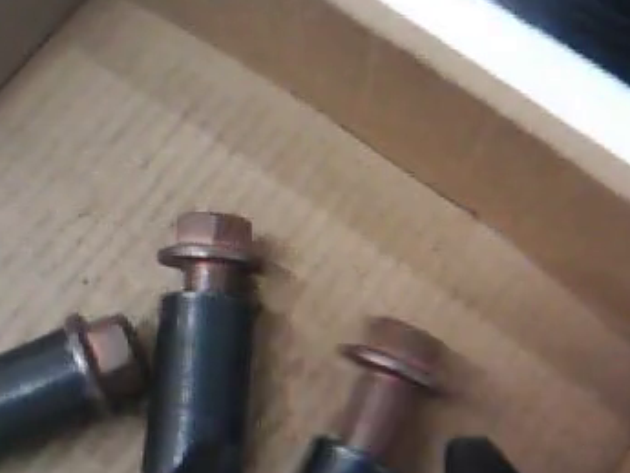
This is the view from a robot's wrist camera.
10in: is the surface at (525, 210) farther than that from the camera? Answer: no
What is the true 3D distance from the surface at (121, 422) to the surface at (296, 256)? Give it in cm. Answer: I get 4.7cm.
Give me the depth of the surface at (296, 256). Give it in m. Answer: About 0.181m.
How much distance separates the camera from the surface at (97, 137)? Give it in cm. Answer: Close to 18.6cm.
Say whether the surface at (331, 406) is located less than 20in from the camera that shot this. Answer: yes
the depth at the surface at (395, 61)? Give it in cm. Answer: It's 15.5cm away.
